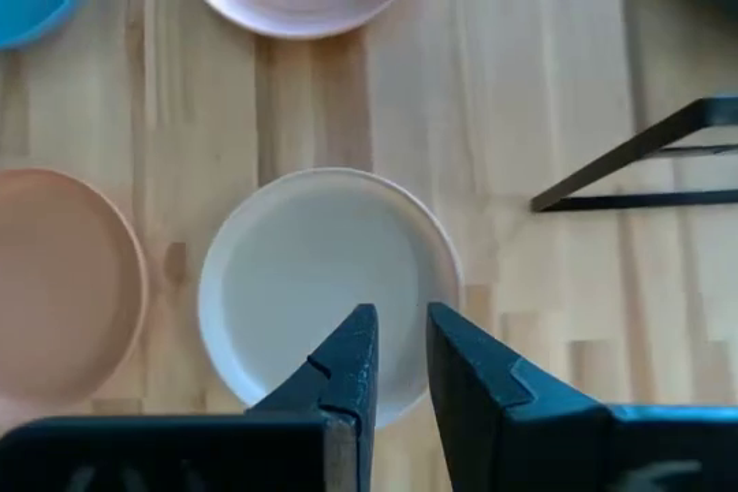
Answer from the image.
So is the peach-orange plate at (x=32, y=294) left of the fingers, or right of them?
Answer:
left
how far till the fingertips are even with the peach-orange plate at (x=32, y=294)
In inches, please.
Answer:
about 8.1 in
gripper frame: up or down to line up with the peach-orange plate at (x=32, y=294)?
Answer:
down
